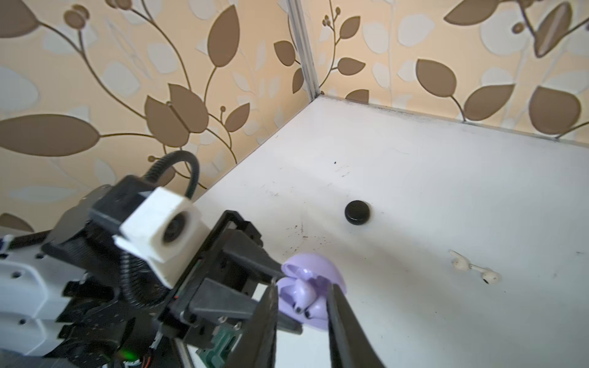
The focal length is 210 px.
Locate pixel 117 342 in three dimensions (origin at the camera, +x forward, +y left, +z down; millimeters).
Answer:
(273, 245, 202)

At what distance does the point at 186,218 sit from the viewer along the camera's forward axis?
0.448ft

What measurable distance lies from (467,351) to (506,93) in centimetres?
47.4

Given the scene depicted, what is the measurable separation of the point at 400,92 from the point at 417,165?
250 mm

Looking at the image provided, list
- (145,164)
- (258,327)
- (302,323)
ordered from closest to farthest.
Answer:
(258,327), (302,323), (145,164)

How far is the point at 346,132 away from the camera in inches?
23.94

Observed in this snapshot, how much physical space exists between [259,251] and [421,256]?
291 millimetres

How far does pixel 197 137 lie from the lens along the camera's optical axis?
0.608 meters

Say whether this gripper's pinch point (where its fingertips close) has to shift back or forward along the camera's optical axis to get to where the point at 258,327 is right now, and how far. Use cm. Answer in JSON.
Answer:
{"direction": "back", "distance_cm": 2.7}

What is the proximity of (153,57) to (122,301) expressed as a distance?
1.594 ft

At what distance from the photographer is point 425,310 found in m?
0.294

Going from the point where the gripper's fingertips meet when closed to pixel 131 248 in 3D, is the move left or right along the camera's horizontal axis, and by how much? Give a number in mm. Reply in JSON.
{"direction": "left", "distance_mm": 109}

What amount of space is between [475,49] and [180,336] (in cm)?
64.6

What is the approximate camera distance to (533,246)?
0.308m

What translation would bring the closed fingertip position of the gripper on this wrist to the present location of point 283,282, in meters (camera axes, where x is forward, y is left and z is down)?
(0.055, 0.012, 0.020)

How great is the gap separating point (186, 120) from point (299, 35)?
0.456 meters

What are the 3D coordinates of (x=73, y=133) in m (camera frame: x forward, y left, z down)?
(0.432, 0.478, -0.088)

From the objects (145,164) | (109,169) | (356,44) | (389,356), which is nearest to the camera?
(389,356)

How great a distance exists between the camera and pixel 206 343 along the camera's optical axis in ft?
0.579

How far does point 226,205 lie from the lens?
1.796ft

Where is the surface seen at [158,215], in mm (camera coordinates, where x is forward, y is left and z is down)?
(118, 82, 20)

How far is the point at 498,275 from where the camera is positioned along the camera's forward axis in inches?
11.56

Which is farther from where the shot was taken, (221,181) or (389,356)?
(221,181)

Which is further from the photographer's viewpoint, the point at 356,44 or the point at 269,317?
the point at 356,44

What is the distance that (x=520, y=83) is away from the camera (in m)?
0.417

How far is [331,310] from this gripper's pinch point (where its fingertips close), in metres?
0.020

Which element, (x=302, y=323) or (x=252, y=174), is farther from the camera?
(x=252, y=174)
